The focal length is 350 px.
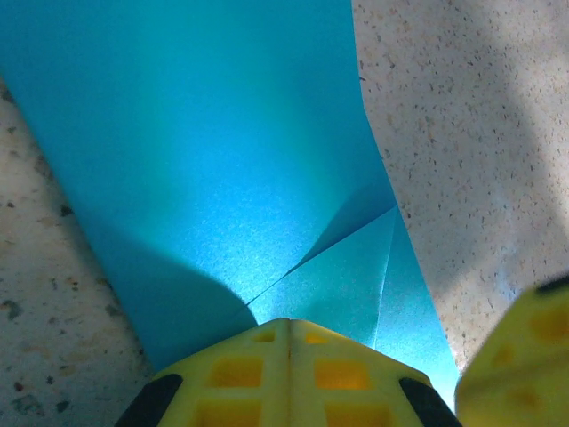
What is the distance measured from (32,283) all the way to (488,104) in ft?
0.68

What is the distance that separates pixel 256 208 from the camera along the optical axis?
0.308 feet

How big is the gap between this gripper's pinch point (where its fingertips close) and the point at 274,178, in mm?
44

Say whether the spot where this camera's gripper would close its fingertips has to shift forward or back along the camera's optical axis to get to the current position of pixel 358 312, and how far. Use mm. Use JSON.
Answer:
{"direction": "forward", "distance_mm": 20}

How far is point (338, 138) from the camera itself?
0.373 ft

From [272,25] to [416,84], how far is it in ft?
0.24

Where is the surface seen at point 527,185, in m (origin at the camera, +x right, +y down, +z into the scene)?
(0.144, -0.016, 0.203)

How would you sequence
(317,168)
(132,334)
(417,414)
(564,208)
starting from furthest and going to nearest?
(564,208) > (317,168) > (132,334) > (417,414)

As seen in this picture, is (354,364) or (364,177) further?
(364,177)

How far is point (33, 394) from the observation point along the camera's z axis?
0.07 meters

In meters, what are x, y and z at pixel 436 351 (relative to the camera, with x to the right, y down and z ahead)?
(0.061, 0.056, 0.138)

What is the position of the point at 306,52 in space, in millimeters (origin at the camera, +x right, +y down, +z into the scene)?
(7, -51, 109)

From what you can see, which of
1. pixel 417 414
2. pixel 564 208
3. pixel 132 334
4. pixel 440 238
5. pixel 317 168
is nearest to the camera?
pixel 417 414

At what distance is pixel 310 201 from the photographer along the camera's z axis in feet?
0.34

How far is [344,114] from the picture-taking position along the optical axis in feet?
0.38

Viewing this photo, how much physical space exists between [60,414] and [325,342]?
0.06 meters

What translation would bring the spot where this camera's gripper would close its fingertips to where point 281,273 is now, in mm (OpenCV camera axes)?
(-2, -17, 4)

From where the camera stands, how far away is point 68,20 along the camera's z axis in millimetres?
70

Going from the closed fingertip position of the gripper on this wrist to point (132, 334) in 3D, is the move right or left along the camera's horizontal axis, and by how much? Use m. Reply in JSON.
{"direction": "left", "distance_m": 0.035}

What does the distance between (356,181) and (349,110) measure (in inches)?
0.97

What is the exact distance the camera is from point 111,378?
0.07 metres

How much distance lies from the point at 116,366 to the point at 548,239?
246 mm

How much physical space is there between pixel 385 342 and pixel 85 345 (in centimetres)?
9.2

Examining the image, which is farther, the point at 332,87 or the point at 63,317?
the point at 332,87

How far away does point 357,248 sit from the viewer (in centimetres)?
11.5

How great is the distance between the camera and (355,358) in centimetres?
7.1
